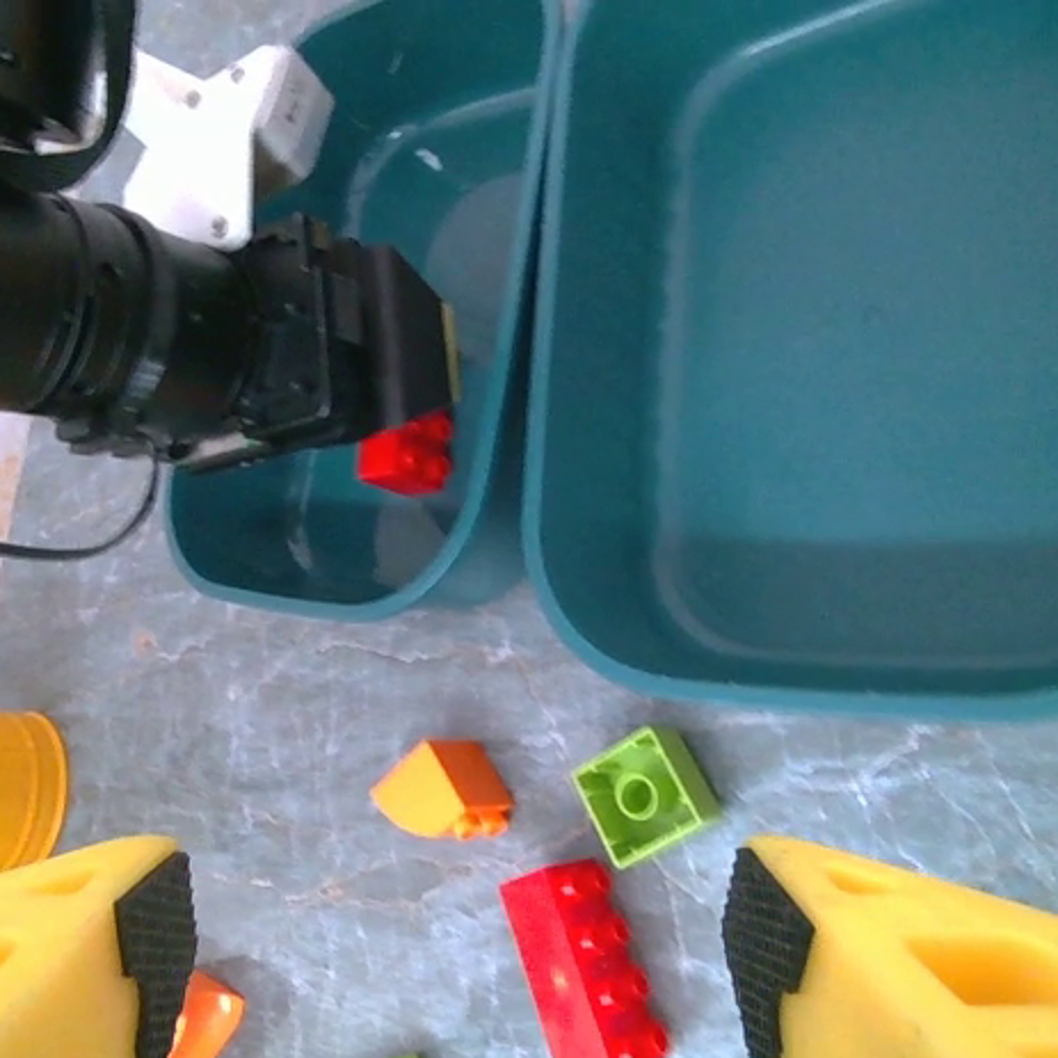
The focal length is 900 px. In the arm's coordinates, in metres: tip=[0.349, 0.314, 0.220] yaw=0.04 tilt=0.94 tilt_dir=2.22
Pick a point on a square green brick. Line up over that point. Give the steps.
Square green brick: at (645, 794)
Going straight down, the gripper lands at: (902, 818)
Gap right in the picture ≈ -0.069 m
Gap up in the picture ≈ 0.008 m
Picture right, in the arm's axes = (cos(yaw), sin(yaw)) = (cos(0.04), sin(0.04)) = (0.999, 0.040)
Picture up, in the arm's axes = (-sin(yaw), cos(yaw)) = (-0.040, 0.999)
Move = gap right × picture right + gap up × picture up = -0.069 × (0.999, 0.040) + 0.008 × (-0.040, 0.999) = (-0.069, 0.005) m
Target = tip + move = (0.349, 0.314) + (-0.069, 0.005) = (0.280, 0.319) m
Distance to move = √((-0.069)² + 0.005²) = 0.069 m
Lined up already (within 0.02 m)? 0.069 ≥ 0.02, so no
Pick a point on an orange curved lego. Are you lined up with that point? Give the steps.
Orange curved lego: at (442, 794)
Going straight down, the gripper lands at: (902, 818)
Gap right in the picture ≈ -0.135 m
Gap up in the picture ≈ 0.007 m
Picture right, in the arm's axes = (cos(yaw), sin(yaw)) = (cos(0.04), sin(0.04)) = (0.999, 0.040)
Picture up, in the arm's axes = (-sin(yaw), cos(yaw)) = (-0.040, 0.999)
Move = gap right × picture right + gap up × picture up = -0.135 × (0.999, 0.040) + 0.007 × (-0.040, 0.999) = (-0.135, 0.002) m
Target = tip + move = (0.349, 0.314) + (-0.135, 0.002) = (0.214, 0.316) m
Distance to move = √((-0.135)² + 0.002²) = 0.135 m
Lined up (within 0.02 m)? 0.135 ≥ 0.02, so no
